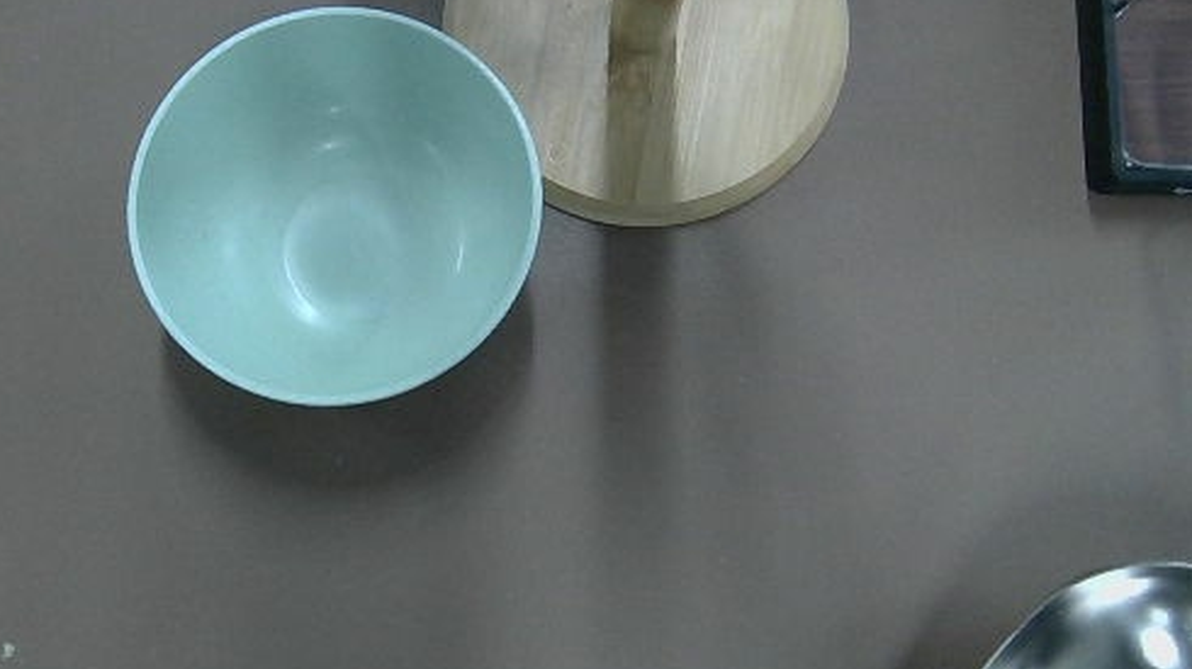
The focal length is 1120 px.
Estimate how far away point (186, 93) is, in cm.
37.2
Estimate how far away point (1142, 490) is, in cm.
38.8
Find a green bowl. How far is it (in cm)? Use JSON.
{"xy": [334, 203], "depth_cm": 41.1}
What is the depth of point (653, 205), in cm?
40.5
